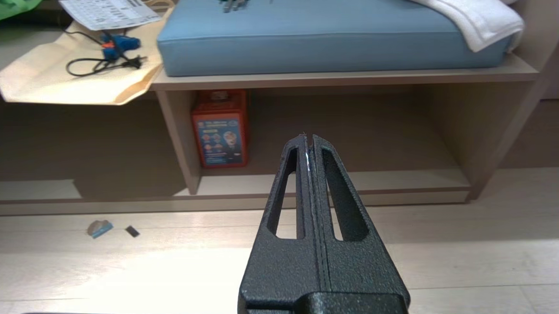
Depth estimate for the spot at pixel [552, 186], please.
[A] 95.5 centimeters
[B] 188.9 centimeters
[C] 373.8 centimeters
A
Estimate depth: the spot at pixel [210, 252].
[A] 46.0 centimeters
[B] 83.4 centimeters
B
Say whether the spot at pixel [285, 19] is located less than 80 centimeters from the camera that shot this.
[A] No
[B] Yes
B
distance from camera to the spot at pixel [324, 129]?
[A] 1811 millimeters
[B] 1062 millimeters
B
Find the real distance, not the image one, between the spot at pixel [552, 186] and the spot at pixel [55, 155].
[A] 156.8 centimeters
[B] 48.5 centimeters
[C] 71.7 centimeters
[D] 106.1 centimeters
A
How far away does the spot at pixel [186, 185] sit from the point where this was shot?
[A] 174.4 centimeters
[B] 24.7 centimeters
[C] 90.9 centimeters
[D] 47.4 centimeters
C
